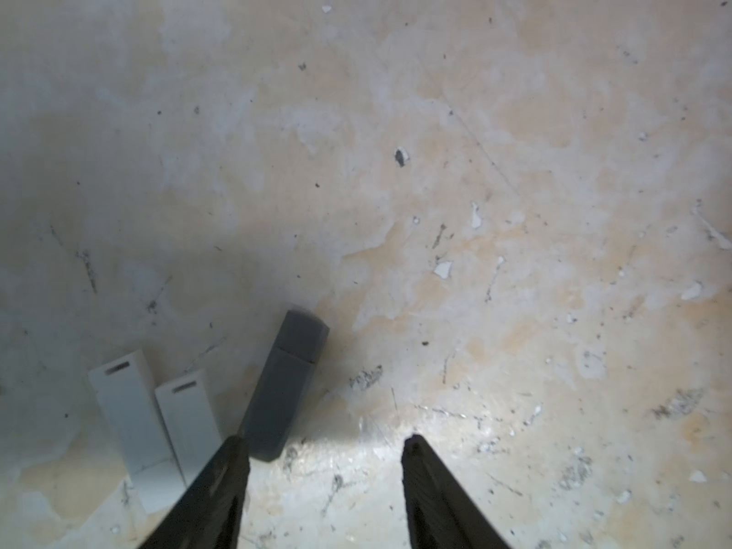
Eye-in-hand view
From where the picture was taken, the surface at (502, 175) is about 13.6 cm away.
The distance between the camera and the surface at (395, 259) comes out to 12.8 cm.
Relative to the camera, the surface at (539, 510) sits at a depth of 13.9 cm.
From the look of it, the surface at (465, 512) is 6.7 cm from the camera.
